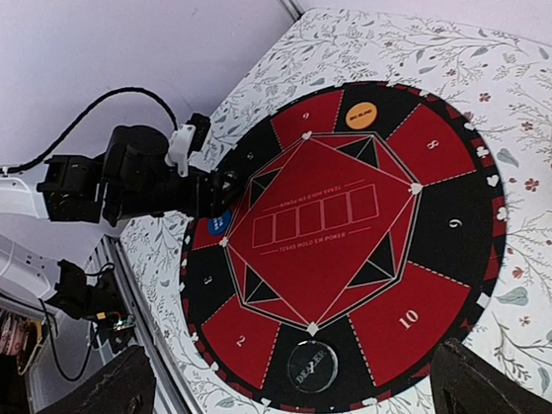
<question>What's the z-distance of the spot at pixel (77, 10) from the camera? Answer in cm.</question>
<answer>Maybe 49.8 cm.</answer>
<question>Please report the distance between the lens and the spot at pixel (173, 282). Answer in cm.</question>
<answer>Approximately 54.1 cm.</answer>
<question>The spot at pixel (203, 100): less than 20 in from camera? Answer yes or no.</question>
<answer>no</answer>
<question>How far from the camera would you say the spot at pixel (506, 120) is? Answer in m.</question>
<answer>Around 0.338 m.</answer>
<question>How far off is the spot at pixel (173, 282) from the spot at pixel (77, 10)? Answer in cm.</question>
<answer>The distance is about 54.8 cm.</answer>
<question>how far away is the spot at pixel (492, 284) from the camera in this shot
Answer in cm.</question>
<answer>Somewhere near 28.0 cm.</answer>
